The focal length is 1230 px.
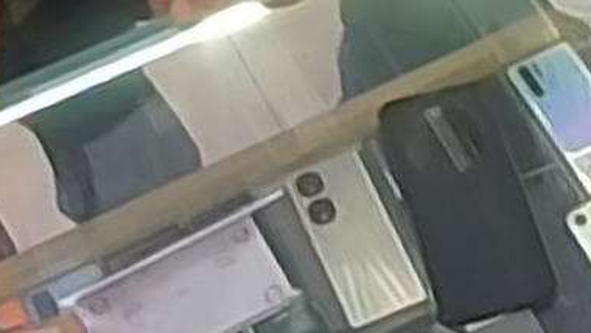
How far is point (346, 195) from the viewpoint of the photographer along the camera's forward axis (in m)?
1.172

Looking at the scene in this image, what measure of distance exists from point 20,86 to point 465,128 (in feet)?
1.045

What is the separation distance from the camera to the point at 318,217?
1.157 meters

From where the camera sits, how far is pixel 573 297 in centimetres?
112.0

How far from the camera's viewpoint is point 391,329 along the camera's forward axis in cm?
111.1

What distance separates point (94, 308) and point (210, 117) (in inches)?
31.00

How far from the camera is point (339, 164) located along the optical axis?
118.3 centimetres

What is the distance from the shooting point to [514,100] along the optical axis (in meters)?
1.187

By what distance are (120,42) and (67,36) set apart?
0.312 ft

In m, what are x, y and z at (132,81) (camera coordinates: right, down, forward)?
(-0.204, -0.107, 1.568)

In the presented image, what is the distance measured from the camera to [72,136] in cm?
160.6

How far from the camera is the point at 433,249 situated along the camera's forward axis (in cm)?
79.8

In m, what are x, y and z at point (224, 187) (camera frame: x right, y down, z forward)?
(-0.067, 0.020, 1.176)

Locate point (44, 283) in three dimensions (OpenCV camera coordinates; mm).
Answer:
(-230, 108, 1151)

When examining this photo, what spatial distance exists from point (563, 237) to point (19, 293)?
50.2 centimetres

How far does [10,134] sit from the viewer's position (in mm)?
1490
